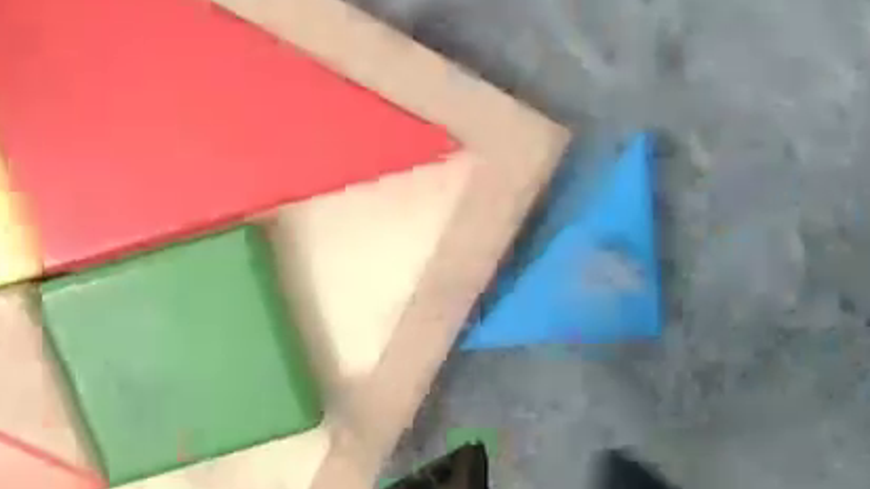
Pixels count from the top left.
Question: Looking at this photo, which side of the green square at 188,350 holds the light blue triangle at 580,270, right or left?
Answer: right

Question: To correct an aim that landed on the green square at 188,350 when the light blue triangle at 580,270 was the target, which way in the image should it move, left or right?
Answer: right

Question: If you crop this photo from the top edge downward, is the light blue triangle at 580,270 the last of the two to be cut away, compared with the red triangle at 127,93?
Answer: yes

